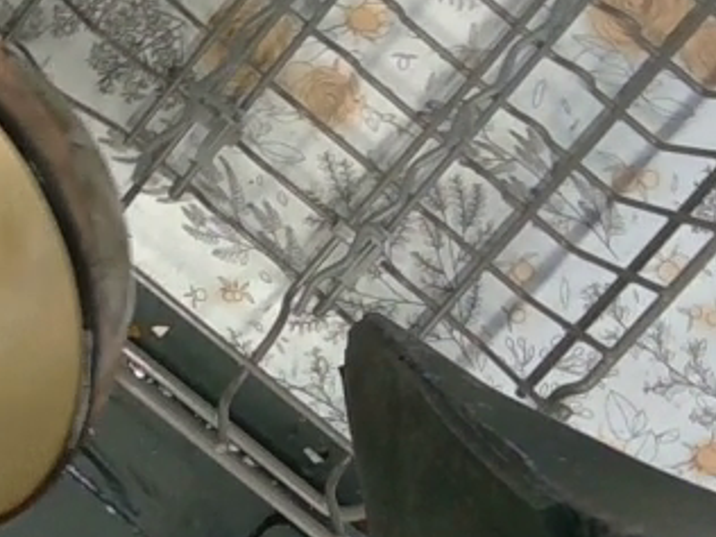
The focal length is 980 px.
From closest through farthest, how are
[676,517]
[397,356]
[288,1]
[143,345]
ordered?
[676,517] → [397,356] → [288,1] → [143,345]

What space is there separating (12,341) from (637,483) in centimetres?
19.7

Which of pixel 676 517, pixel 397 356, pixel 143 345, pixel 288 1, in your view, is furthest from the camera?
pixel 143 345

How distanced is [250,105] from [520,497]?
35.6 centimetres

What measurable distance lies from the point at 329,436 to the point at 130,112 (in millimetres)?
177

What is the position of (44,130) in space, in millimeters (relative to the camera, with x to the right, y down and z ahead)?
(-62, -27, 187)

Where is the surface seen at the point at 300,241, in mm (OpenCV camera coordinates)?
(-28, -13, 450)

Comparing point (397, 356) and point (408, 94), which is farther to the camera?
point (408, 94)

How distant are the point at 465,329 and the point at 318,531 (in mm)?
117

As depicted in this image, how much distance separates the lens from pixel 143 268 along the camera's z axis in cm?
44.1

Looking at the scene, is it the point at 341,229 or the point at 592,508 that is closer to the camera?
the point at 592,508

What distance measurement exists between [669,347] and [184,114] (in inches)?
9.72

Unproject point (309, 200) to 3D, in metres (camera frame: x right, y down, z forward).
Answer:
(-0.023, -0.030, 0.441)

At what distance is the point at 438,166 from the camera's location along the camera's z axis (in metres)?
0.440

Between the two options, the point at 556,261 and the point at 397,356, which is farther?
the point at 556,261

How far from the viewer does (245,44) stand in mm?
420

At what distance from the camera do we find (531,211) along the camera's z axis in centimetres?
45.1

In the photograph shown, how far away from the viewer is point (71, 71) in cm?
41.8

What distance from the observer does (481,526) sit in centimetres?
9.2

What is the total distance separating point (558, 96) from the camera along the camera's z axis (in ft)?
1.493

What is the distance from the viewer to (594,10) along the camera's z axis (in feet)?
1.477

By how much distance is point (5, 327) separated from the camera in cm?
25.2

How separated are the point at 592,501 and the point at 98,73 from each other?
377 millimetres
